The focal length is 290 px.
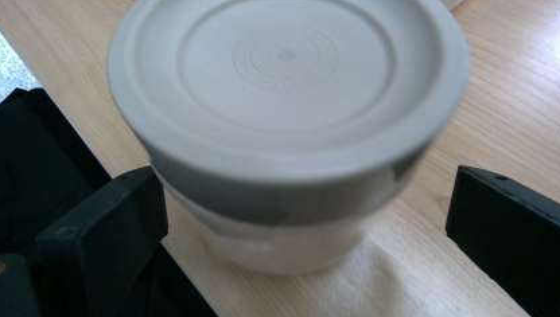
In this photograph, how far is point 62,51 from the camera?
196 mm

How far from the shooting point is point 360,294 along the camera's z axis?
117 mm

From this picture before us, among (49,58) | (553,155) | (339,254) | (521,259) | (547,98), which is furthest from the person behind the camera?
(49,58)

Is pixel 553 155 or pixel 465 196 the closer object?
pixel 465 196

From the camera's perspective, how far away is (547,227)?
0.061 meters

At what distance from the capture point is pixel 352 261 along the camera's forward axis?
12.4 cm

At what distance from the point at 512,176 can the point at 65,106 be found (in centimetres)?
24.5

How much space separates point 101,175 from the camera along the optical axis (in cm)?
15.5

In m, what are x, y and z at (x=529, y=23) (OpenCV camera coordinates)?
(0.177, -0.096, 0.206)

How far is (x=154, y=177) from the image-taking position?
3.19 inches

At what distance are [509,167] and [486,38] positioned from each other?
105mm

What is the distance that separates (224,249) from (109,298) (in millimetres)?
64

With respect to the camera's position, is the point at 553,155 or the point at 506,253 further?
the point at 553,155

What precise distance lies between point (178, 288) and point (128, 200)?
6.6cm

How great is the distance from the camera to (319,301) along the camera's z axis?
116 millimetres

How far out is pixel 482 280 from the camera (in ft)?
0.390

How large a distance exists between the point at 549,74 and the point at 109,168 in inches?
10.29

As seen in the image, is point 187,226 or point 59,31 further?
point 59,31

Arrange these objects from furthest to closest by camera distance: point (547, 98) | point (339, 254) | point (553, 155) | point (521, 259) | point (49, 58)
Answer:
1. point (49, 58)
2. point (547, 98)
3. point (553, 155)
4. point (339, 254)
5. point (521, 259)

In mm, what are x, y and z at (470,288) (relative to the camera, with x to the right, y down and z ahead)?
(77, 53, 117)

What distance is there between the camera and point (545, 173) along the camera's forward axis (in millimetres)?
144

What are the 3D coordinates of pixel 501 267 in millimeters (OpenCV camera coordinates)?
(55, 27, 72)

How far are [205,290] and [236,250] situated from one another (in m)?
0.020
